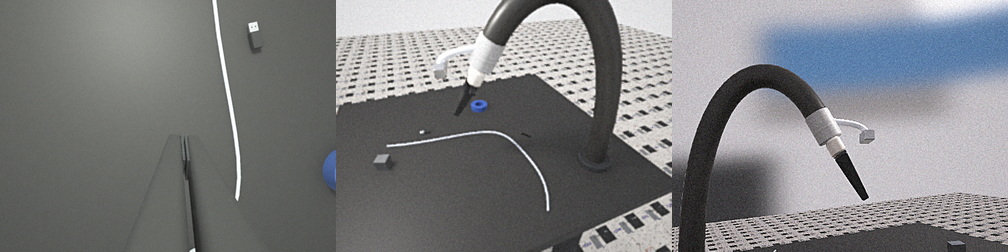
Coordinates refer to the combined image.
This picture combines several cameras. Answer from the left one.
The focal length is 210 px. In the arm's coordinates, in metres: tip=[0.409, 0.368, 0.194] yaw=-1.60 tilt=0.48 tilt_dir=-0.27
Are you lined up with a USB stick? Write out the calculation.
USB stick: pixel (254, 36)
Going straight down, the gripper lands at: (160, 129)
Error right in the picture ~ 0.118 m
Error up in the picture ~ 0.125 m
Picture right, in the arm's axes = (cos(yaw), sin(yaw)) = (cos(-1.60), sin(-1.60)) = (-0.029, -1.000)
Picture up, in the arm's axes = (-sin(yaw), cos(yaw)) = (1.000, -0.029)
Move = error right * picture right + error up * picture up = 0.118 * (-0.029, -1.000) + 0.125 * (1.000, -0.029) = (0.122, -0.122) m
Target = tip + move = (0.409, 0.368) + (0.122, -0.122) = (0.531, 0.246) m
Distance to move = sqrt(0.122**2 + (-0.122)**2) = 0.173 m
Lined up (within 0.02 m)? 0.173 >= 0.02, so no
